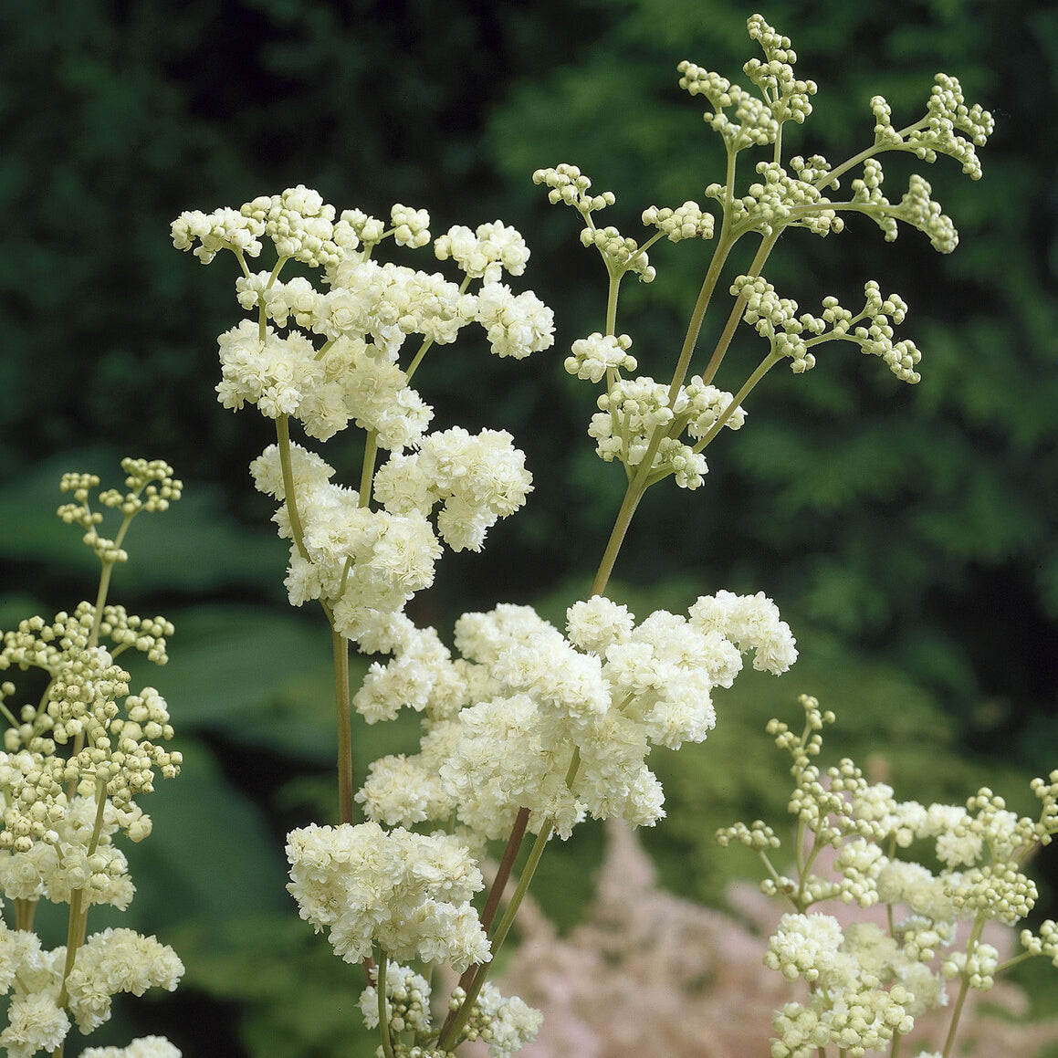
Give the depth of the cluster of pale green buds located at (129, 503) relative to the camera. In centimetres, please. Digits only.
36.9

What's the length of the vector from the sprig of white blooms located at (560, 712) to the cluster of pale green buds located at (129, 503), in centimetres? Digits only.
11.6

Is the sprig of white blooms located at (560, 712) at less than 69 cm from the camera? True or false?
true

